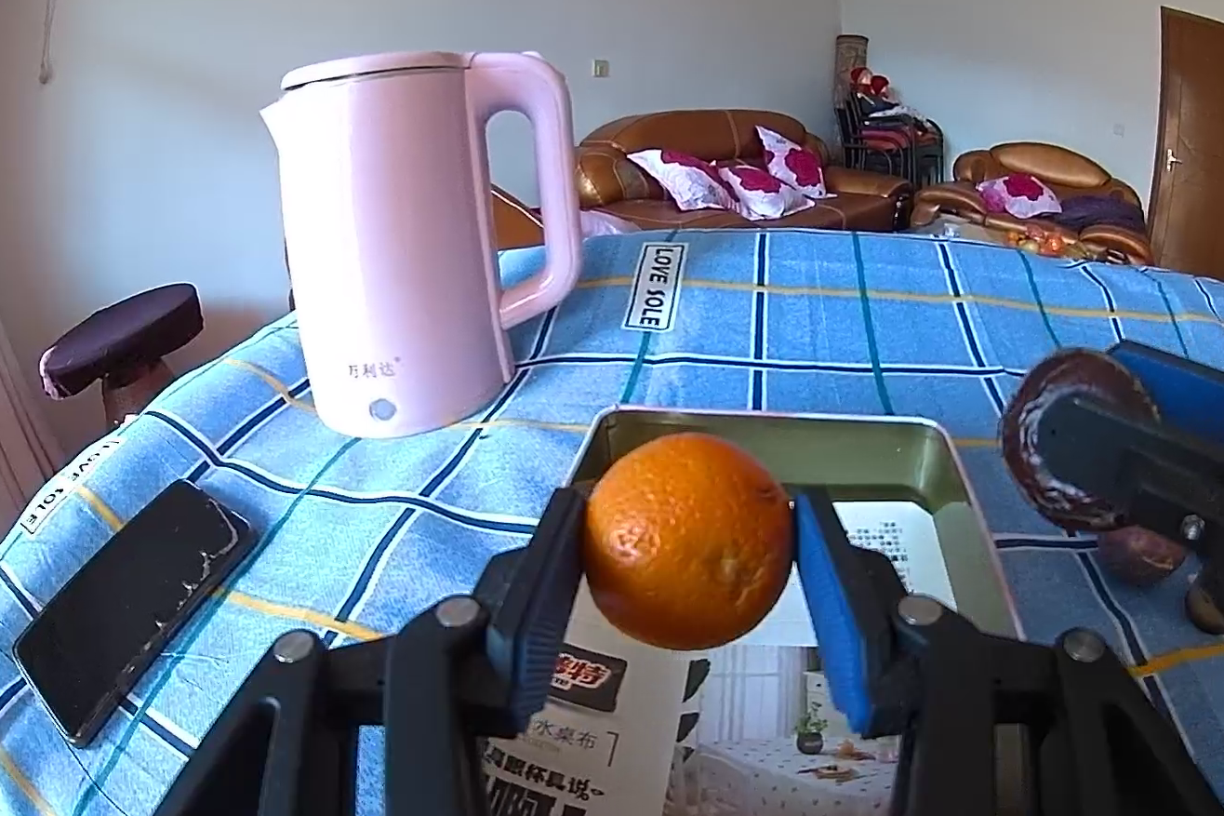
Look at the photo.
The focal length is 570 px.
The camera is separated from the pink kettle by 10.4 inches.
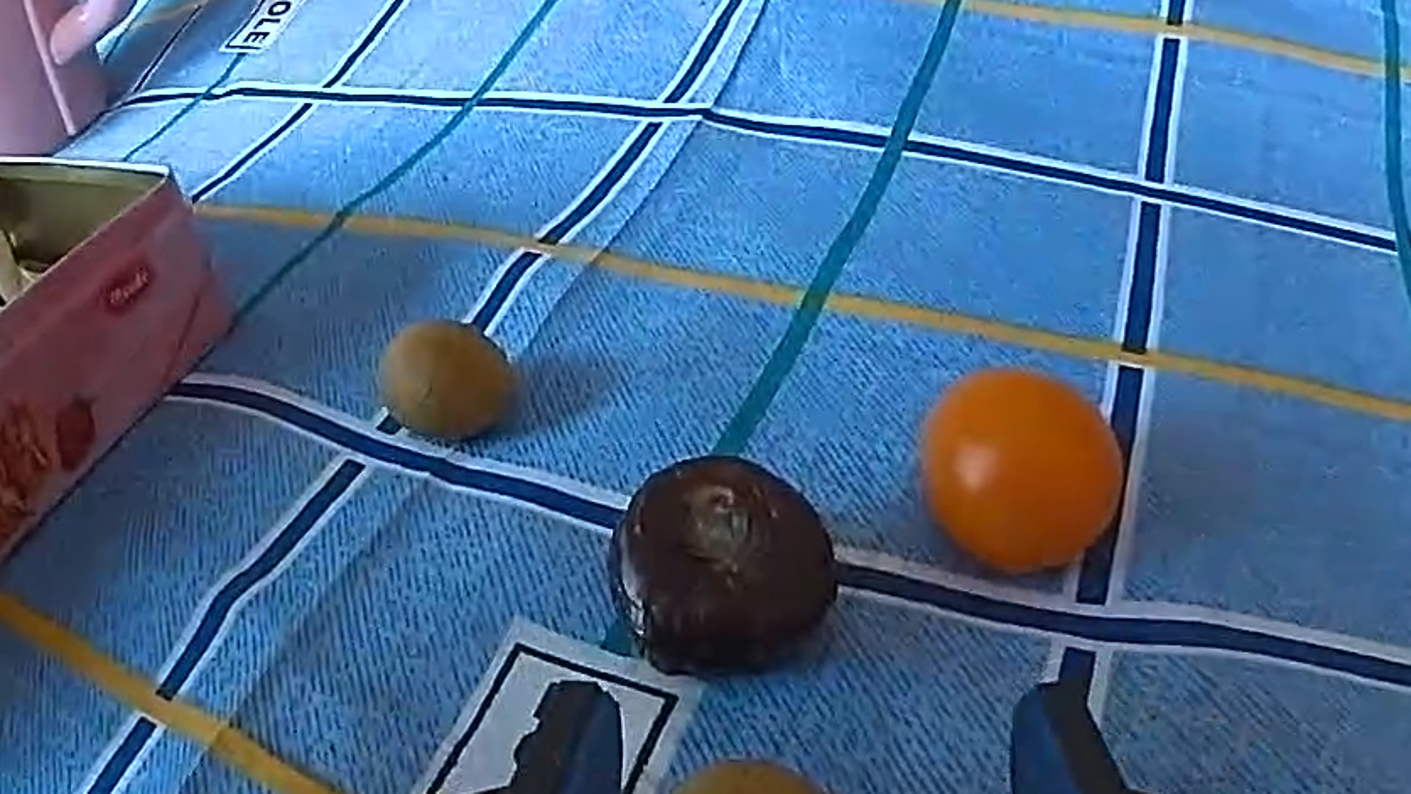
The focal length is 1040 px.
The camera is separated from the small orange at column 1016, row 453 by 6.9 inches.
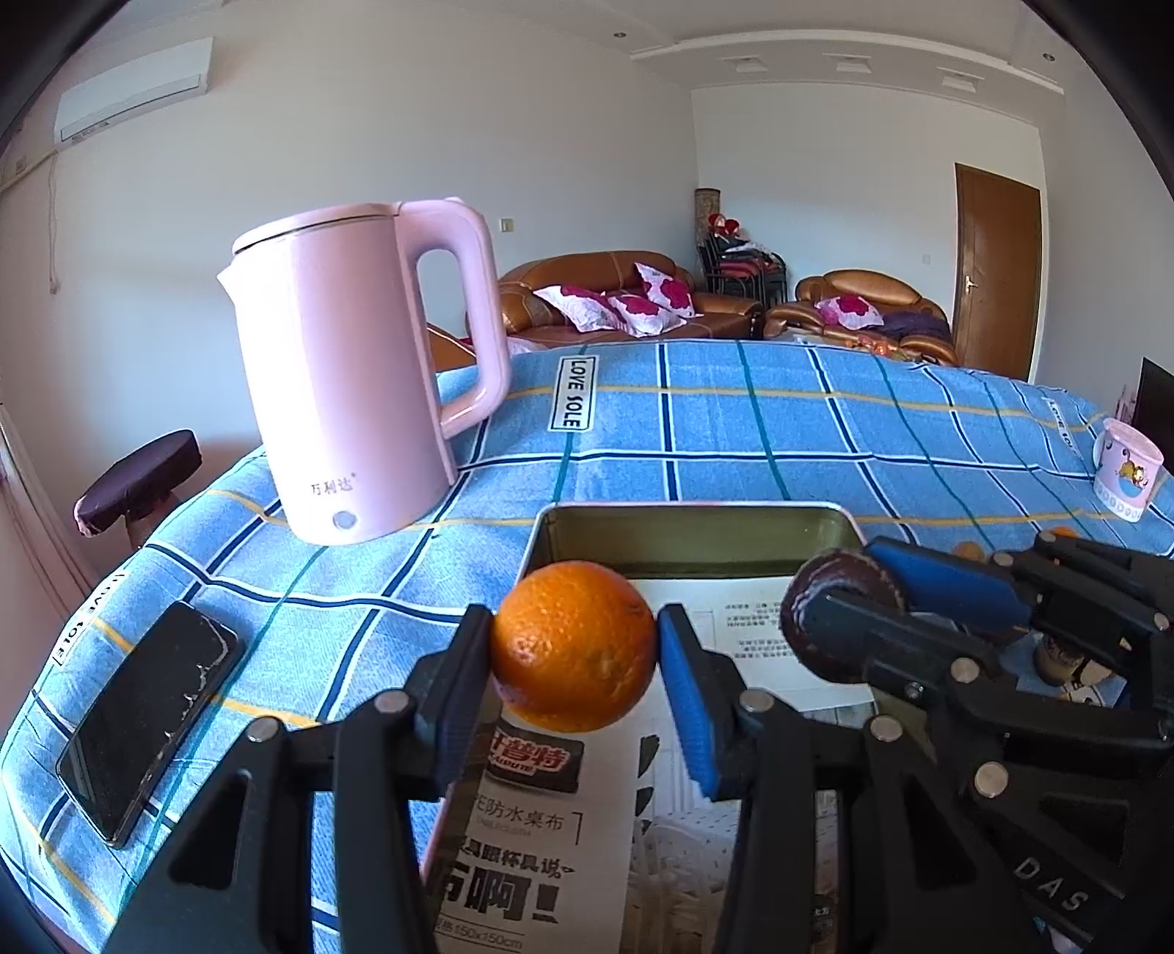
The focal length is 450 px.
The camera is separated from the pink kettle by 8.2 inches.
